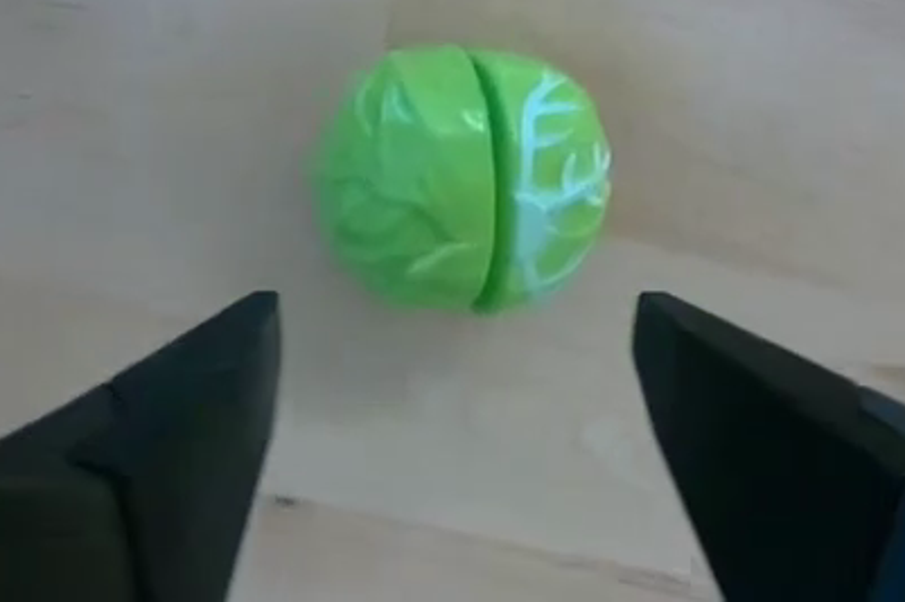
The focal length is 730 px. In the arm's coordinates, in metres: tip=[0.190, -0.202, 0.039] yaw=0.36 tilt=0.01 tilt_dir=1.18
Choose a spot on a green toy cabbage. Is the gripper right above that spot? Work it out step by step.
Green toy cabbage: at (466, 179)
Going straight down, the gripper lands at: (465, 281)
Offset right in the image ~ -0.001 m
Offset up in the image ~ 0.018 m
Image right, in the arm's axes = (cos(yaw), sin(yaw)) = (cos(0.36), sin(0.36)) = (0.936, 0.352)
Image up, in the arm's axes = (-sin(yaw), cos(yaw)) = (-0.352, 0.936)
Move = offset right * image right + offset up * image up = -0.001 * (0.936, 0.352) + 0.018 * (-0.352, 0.936) = (-0.007, 0.016) m
New position = tip + move = (0.190, -0.202) + (-0.007, 0.016) = (0.183, -0.186) m
Distance to move = sqrt((-0.007)**2 + 0.016**2) = 0.017 m
Lined up (within 0.02 m)? 0.017 < 0.02, so yes
